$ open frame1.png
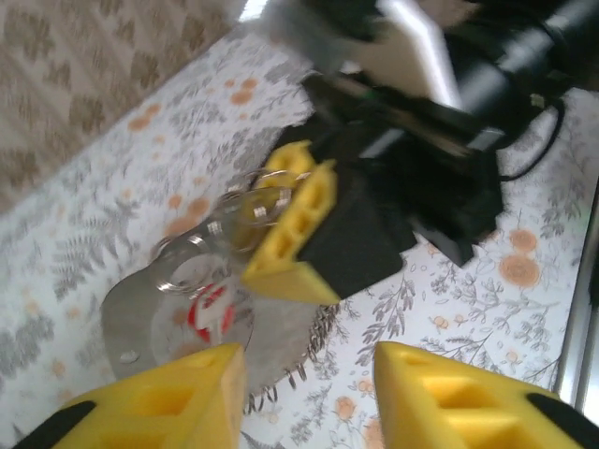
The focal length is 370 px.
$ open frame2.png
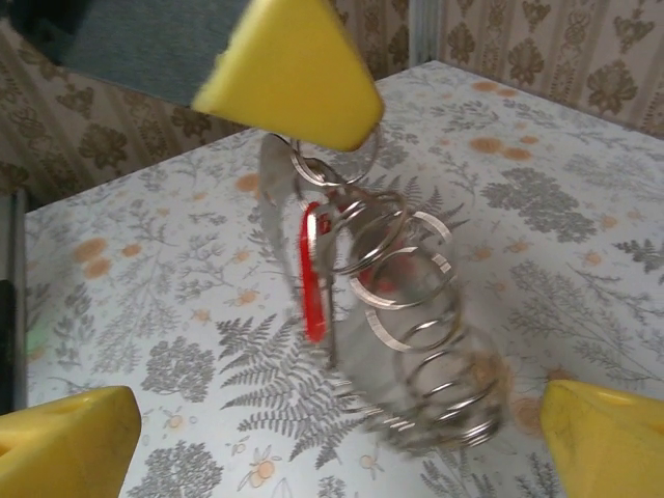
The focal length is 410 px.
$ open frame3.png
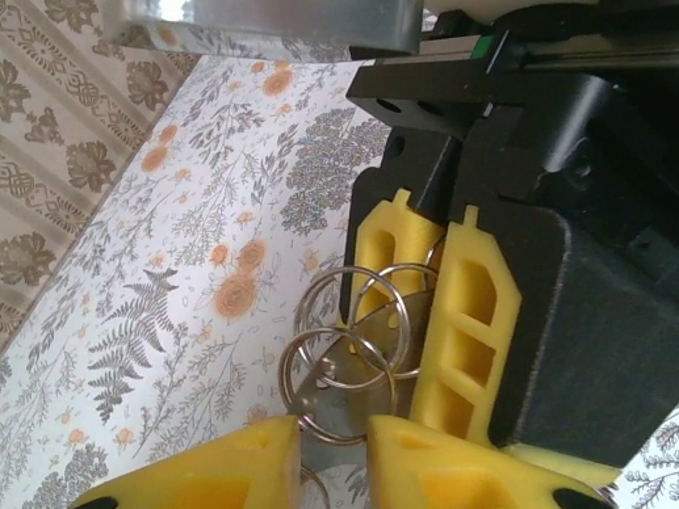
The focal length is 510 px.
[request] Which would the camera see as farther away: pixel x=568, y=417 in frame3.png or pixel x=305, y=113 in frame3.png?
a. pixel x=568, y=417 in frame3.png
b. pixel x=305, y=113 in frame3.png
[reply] b.
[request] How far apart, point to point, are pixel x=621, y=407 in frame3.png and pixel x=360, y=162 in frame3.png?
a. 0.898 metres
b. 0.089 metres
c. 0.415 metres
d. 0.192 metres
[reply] c.
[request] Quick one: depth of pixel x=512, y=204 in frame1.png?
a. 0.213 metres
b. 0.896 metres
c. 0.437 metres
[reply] c.
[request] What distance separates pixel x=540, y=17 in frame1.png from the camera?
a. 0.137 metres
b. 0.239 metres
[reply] a.
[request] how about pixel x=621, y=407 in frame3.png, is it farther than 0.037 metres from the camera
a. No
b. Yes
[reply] b.
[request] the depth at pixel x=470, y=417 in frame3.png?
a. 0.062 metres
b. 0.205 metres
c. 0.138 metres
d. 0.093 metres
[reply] d.
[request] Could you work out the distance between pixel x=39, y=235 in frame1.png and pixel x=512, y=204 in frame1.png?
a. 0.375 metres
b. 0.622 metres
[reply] b.
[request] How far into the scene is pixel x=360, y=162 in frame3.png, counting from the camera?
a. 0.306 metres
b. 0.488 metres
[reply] b.
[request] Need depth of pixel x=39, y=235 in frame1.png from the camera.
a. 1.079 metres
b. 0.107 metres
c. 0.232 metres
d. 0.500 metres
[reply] d.
